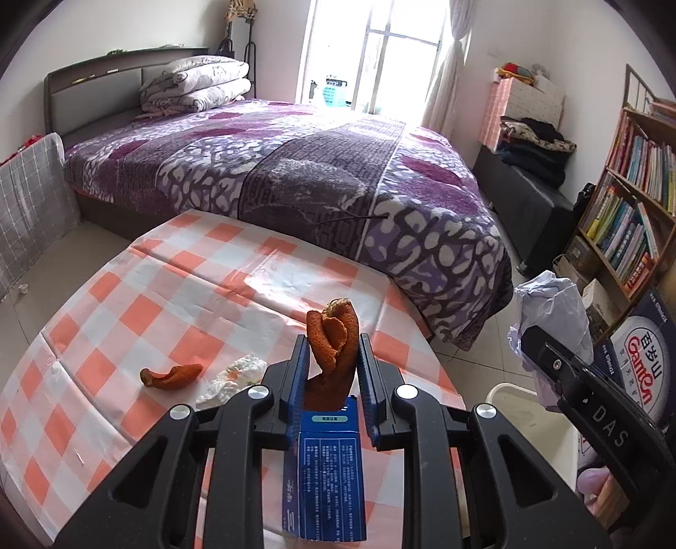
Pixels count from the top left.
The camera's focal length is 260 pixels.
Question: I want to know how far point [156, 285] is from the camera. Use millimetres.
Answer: Approximately 332 millimetres.

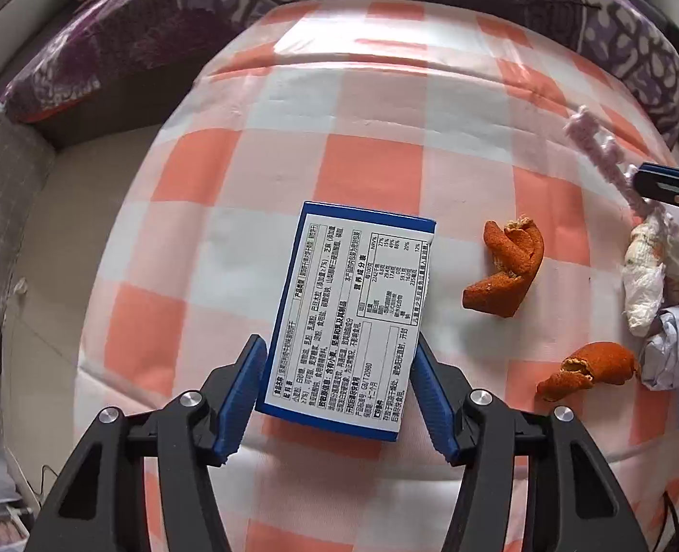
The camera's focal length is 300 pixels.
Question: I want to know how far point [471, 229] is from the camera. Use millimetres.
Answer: Approximately 142 millimetres.

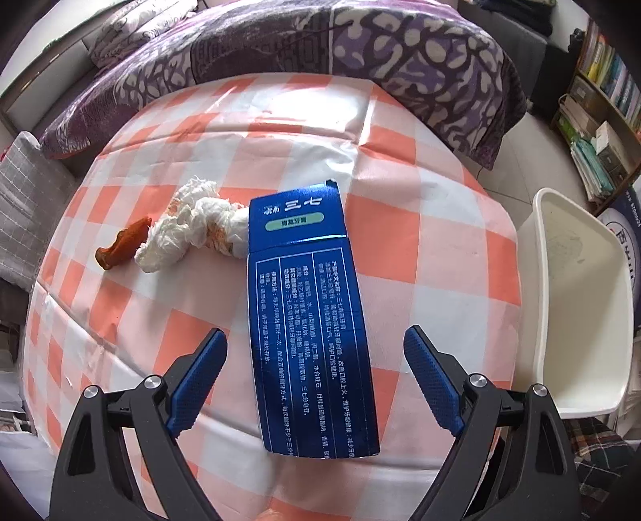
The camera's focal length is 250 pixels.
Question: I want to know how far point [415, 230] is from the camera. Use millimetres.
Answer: Approximately 165 millimetres.

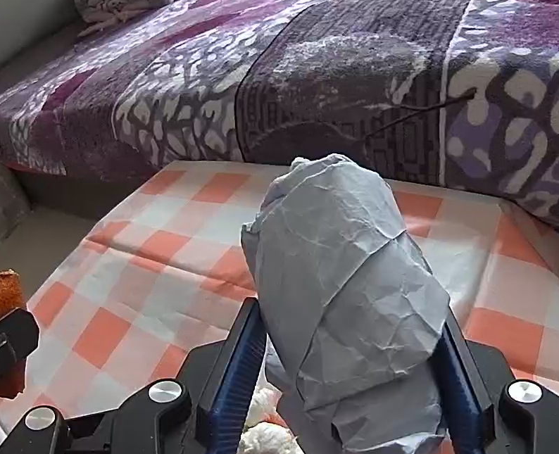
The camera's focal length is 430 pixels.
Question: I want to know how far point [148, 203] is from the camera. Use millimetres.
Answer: Approximately 545 millimetres.

